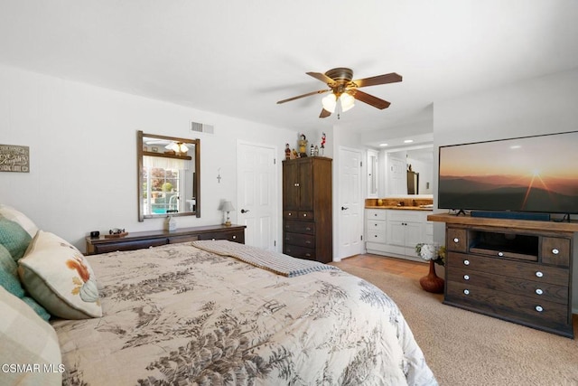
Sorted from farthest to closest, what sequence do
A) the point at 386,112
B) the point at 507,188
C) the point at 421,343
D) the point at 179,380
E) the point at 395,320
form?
1. the point at 386,112
2. the point at 507,188
3. the point at 421,343
4. the point at 395,320
5. the point at 179,380

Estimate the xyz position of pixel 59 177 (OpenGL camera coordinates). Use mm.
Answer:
(-2402, 160, -2809)

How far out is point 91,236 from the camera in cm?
291

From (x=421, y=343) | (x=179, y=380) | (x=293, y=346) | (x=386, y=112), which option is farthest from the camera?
(x=386, y=112)

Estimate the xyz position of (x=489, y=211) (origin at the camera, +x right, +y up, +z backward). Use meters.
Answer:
(2.08, -0.19, -2.79)

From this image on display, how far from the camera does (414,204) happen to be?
539 cm

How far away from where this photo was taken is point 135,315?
3.38 ft

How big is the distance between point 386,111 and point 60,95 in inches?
157

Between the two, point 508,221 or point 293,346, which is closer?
point 293,346

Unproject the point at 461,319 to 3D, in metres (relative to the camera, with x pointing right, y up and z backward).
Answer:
(1.63, -1.19, -2.54)

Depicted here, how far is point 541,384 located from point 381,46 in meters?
2.58

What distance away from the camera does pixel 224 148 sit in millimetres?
4148

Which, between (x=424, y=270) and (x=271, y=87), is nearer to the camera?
(x=271, y=87)

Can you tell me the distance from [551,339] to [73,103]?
16.4 ft

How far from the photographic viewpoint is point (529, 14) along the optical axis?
1.81 metres

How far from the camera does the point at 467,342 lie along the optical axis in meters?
2.16

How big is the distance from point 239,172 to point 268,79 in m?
1.85

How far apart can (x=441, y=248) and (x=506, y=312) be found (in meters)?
0.89

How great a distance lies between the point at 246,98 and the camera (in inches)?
132

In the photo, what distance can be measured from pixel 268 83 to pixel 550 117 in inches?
116

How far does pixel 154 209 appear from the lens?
3.47 metres

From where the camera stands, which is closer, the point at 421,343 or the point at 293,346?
the point at 293,346

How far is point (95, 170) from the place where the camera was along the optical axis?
3033 mm
